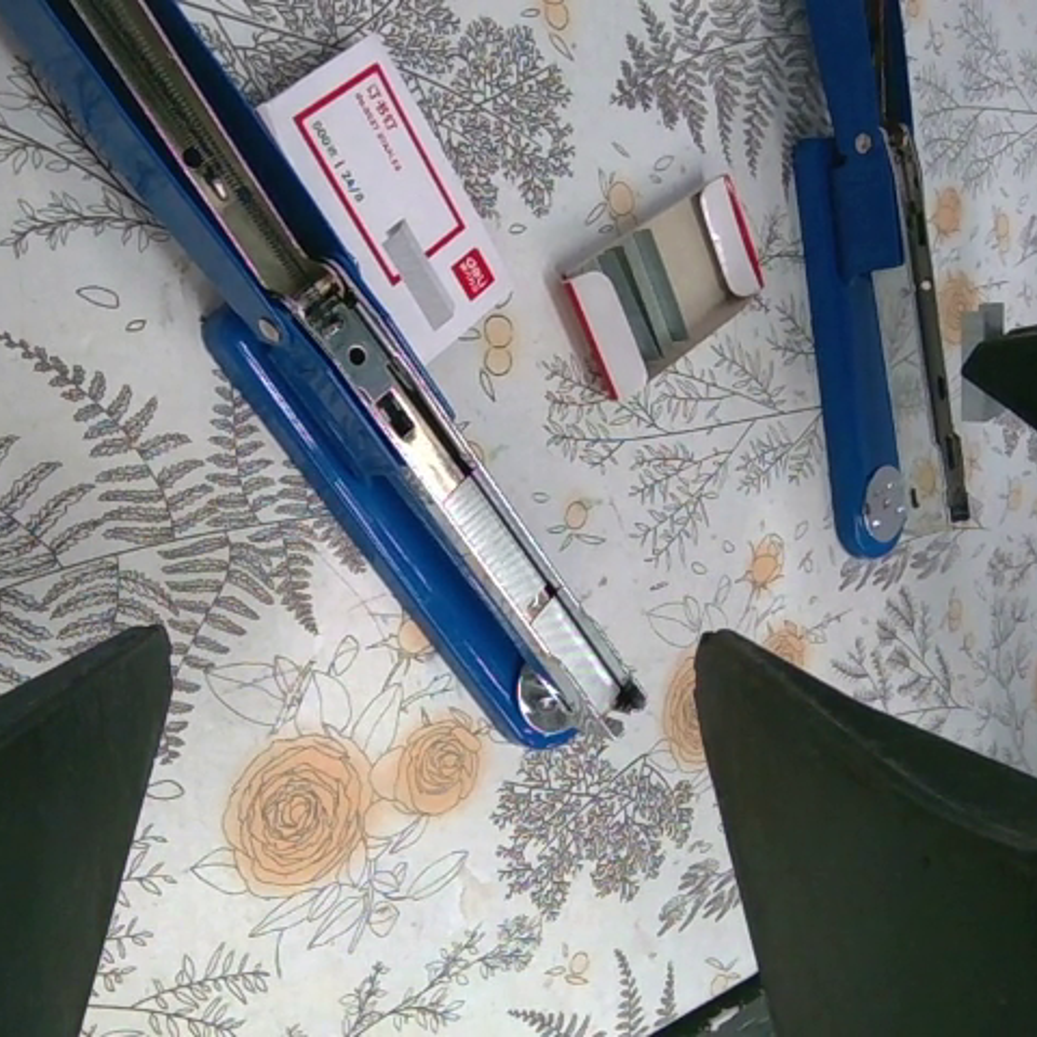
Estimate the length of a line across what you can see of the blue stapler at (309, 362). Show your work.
Physical size ≈ 3.6 cm
Opposite edges: (249, 403), (384, 313)
Apparent size = sqrt((384 - 249)^2 + (403 - 313)^2) = 162 px
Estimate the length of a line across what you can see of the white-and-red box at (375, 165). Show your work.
Physical size ≈ 6.7 cm
Opposite edges: (317, 70), (473, 324)
Apparent size = sqrt((473 - 317)^2 + (324 - 70)^2) = 298 px
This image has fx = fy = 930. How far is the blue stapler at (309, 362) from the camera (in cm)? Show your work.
Distance = focal length * physical size / apparent size = 930 * 3.6 / 162 = 20.7 cm
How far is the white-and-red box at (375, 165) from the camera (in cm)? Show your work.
Distance = focal length * physical size / apparent size = 930 * 6.7 / 298 = 20.9 cm
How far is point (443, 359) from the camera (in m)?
0.241
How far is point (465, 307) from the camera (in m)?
0.230
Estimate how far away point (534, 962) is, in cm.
27.6
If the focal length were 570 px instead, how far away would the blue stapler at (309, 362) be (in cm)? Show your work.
Distance = focal length * physical size / apparent size = 570 * 3.6 / 162 = 12.7 cm
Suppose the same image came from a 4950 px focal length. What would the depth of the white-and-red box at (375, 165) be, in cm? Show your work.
Distance = focal length * physical size / apparent size = 4950 * 6.7 / 298 = 111.3 cm
